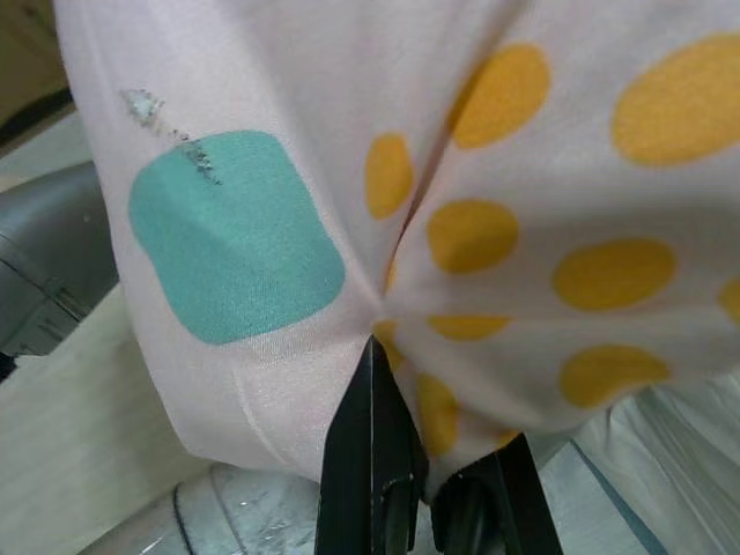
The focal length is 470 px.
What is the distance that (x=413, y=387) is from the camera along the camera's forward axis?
77mm

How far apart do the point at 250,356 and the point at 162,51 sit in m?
0.073

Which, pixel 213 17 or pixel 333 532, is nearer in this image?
pixel 333 532

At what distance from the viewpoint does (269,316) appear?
0.332 ft

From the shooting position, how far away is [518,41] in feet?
0.197

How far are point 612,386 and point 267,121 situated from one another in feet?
0.269

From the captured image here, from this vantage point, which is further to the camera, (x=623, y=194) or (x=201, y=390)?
(x=201, y=390)

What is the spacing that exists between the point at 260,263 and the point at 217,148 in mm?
27

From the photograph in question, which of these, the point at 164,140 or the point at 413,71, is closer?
the point at 413,71

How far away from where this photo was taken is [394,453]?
0.071m

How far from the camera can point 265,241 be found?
0.330 feet

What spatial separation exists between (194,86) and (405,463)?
90 millimetres

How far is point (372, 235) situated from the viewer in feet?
0.304

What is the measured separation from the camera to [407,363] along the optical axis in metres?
0.078

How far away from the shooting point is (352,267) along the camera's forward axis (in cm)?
9.6

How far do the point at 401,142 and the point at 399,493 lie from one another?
57mm

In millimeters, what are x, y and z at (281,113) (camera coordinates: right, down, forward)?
(-19, -34, 100)

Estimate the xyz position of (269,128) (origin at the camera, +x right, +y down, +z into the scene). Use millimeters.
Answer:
(-22, -31, 100)

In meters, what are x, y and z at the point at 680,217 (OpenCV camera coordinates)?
(0.040, -0.007, 0.060)

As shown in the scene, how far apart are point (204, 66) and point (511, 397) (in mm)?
94

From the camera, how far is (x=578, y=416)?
6.7cm
